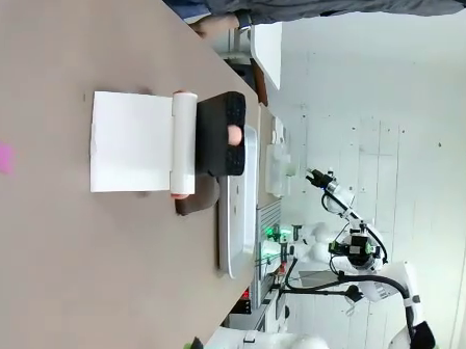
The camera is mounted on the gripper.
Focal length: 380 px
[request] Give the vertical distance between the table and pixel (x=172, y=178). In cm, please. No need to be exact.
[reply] 7 centimeters
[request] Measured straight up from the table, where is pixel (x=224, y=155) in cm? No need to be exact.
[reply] 13 centimeters
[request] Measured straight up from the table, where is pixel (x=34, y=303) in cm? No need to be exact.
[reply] 0 centimeters
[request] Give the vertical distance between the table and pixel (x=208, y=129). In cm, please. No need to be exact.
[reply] 11 centimeters
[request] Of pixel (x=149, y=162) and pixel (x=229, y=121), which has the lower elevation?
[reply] Pixel (x=149, y=162)
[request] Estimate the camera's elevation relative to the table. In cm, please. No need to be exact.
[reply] 23 centimeters
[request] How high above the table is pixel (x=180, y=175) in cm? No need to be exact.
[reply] 8 centimeters
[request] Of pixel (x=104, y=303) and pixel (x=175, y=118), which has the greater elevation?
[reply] Pixel (x=175, y=118)
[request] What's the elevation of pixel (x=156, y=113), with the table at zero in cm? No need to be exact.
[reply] 5 centimeters
